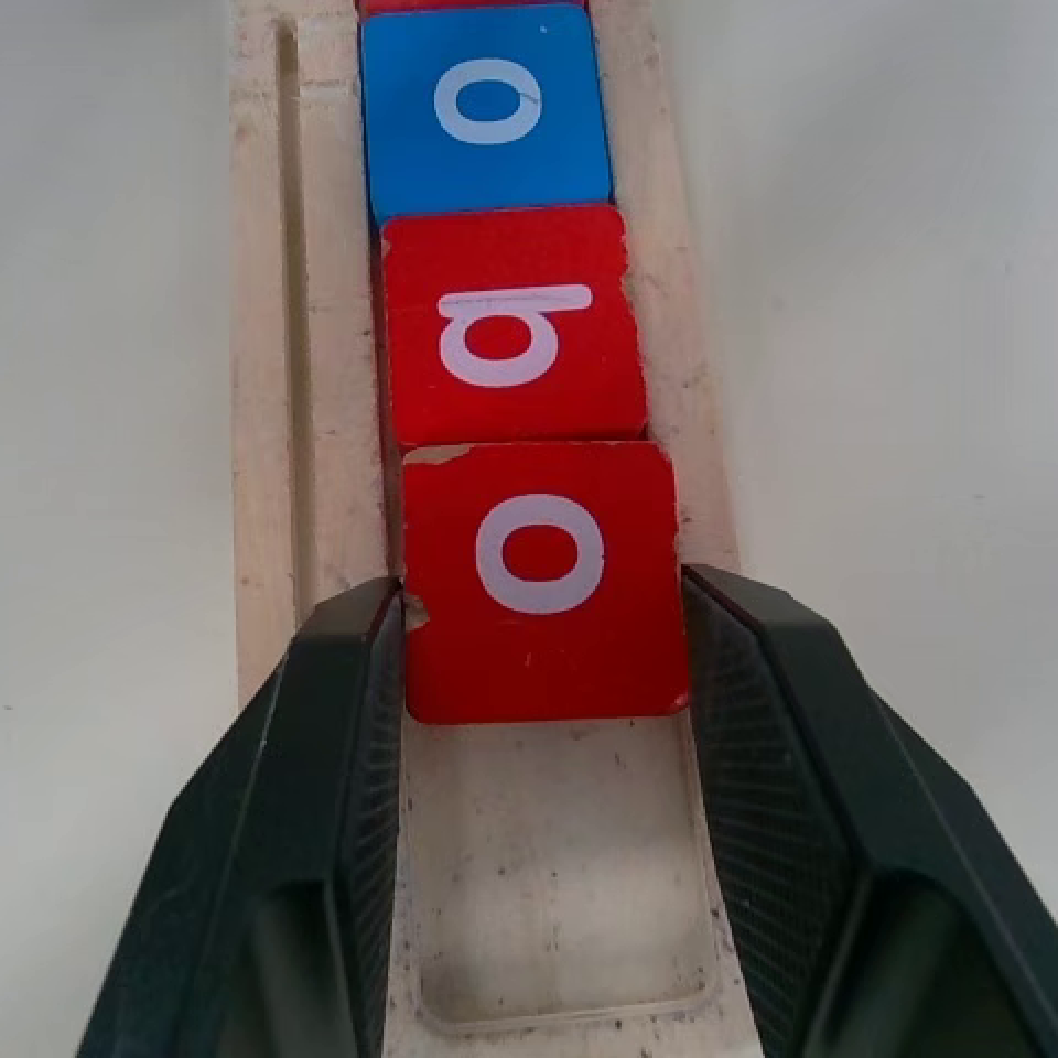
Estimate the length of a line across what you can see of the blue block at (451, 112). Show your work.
True size ≈ 3.1 cm
Endpoints: (366, 120), (600, 99)
Size in the image = √((600 − 366)² + (120 − 99)²) = 235 px
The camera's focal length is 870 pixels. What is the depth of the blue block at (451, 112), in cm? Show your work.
Distance = focal length × true size / size in the image = 870 × 3.1 / 235 = 11.5 cm
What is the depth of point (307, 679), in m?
0.07
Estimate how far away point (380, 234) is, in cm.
11.5
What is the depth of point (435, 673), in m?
0.09
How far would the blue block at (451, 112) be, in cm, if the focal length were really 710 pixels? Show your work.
Distance = focal length × true size / size in the image = 710 × 3.1 / 235 = 9.4 cm
